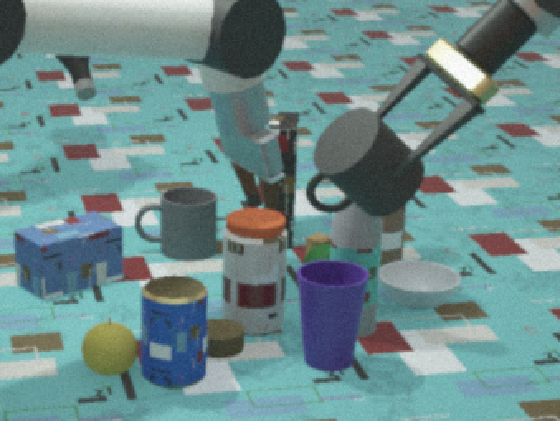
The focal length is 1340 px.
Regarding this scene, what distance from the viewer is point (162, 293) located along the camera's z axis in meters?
1.461

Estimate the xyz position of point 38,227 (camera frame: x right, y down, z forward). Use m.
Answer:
(-0.315, 0.021, 1.735)

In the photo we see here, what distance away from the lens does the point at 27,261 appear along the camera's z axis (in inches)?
67.26

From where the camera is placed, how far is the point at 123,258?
1.766 meters

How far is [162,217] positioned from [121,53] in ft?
1.194

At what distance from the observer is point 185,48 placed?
1.579 metres

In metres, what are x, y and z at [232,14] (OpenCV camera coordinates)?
(-0.056, -0.231, 1.579)

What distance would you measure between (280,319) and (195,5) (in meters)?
0.389

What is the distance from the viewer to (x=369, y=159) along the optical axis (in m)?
1.319

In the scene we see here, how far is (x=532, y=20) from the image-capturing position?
132.8cm

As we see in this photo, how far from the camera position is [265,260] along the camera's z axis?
158.2cm

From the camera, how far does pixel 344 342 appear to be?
152.6 centimetres

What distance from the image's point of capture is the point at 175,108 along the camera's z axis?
2.571 m

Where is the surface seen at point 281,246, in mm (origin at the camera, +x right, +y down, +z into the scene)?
(2, 43, 1592)
